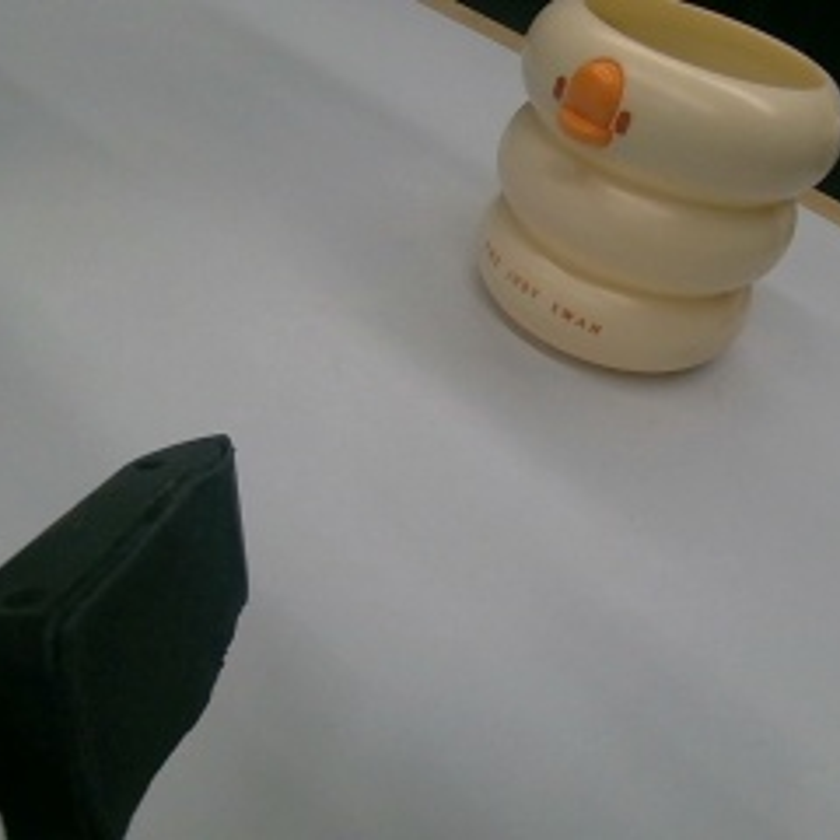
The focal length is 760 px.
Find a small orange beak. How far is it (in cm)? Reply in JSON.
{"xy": [593, 120], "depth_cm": 20.7}
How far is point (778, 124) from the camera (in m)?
0.20
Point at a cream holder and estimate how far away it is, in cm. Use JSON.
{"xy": [677, 96], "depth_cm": 20.0}
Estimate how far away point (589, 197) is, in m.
0.23
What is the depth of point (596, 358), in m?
0.25
